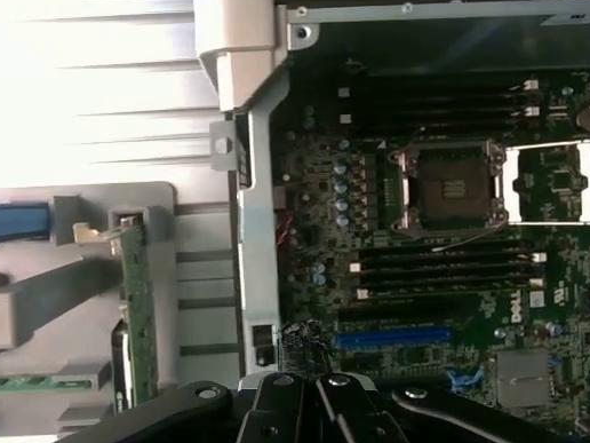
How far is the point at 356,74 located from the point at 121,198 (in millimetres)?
212

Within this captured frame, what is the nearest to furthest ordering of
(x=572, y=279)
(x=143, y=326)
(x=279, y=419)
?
(x=279, y=419)
(x=143, y=326)
(x=572, y=279)

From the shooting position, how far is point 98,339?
0.371 m

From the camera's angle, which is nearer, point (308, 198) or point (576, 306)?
point (308, 198)

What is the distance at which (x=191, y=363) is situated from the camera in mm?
381

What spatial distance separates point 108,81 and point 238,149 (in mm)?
206

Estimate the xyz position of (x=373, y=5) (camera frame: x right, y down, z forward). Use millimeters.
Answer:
(36, -101, 207)

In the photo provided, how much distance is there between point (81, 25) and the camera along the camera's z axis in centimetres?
35.9

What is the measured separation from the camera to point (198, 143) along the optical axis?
371 mm

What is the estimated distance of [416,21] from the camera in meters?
0.215

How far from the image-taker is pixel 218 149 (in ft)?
0.725

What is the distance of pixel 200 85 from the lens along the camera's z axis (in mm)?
368

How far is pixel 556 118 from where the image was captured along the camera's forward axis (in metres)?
0.368

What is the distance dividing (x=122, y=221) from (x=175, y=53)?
149mm

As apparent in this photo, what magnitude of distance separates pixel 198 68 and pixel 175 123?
0.161 feet

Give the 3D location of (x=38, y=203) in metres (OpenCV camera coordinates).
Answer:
(-0.184, -0.013, 0.315)

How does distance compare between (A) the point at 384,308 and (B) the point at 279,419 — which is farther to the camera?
(A) the point at 384,308

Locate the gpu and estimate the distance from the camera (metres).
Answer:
(136,310), 0.305 metres
